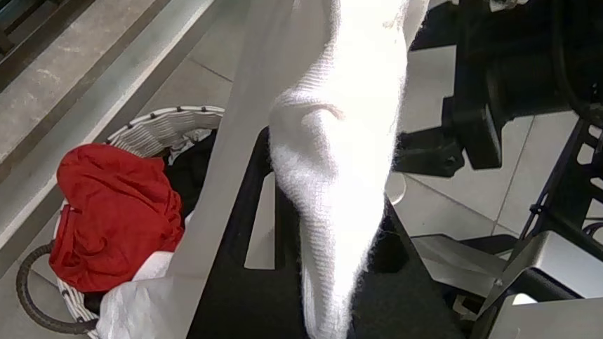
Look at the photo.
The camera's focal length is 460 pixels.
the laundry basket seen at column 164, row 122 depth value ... 70.4 centimetres
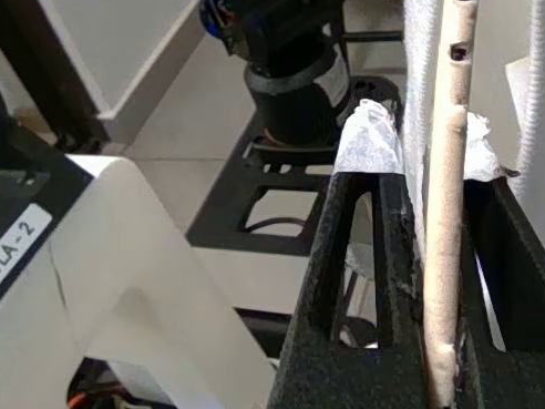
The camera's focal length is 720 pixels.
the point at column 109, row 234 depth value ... 33.8 centimetres
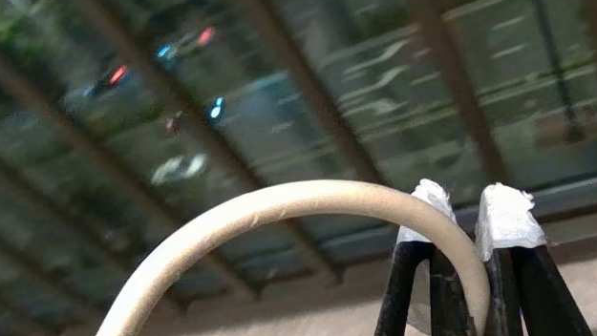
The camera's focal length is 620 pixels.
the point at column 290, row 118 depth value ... 64.3 centimetres
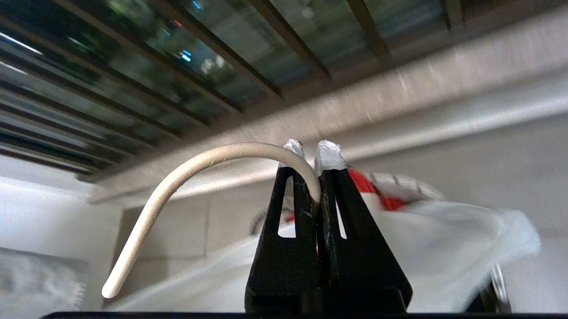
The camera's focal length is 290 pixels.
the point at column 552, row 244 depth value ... 58.7 centimetres
